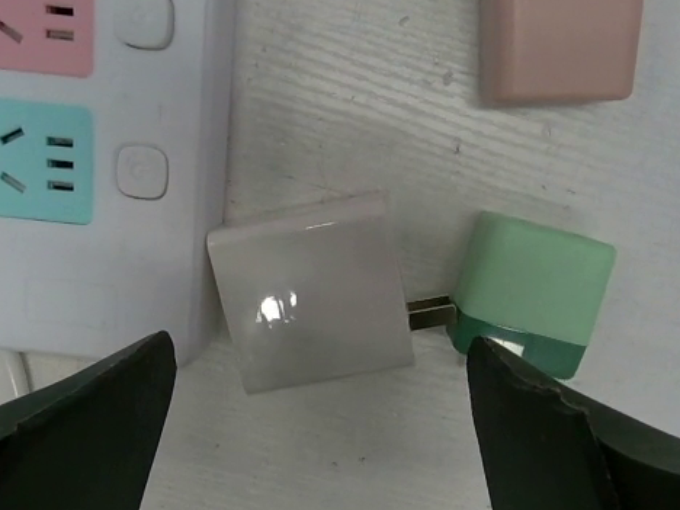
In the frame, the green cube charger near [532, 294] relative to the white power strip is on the right.
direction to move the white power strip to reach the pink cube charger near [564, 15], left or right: right
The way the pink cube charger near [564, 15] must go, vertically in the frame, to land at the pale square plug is down.
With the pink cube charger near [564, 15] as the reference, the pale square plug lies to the left in the picture.
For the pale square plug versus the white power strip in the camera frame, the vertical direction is down.
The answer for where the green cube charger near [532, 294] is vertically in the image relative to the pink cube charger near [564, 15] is down.
